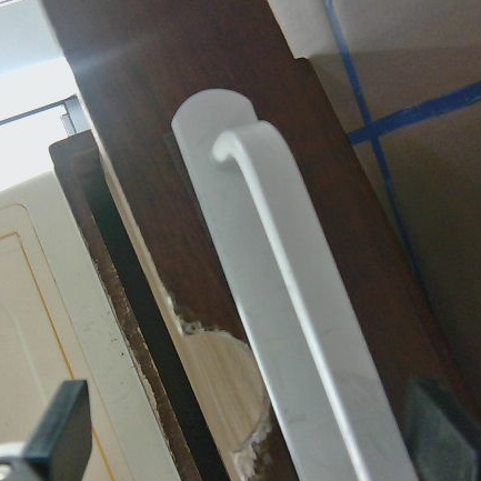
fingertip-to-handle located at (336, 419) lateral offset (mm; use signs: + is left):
-24
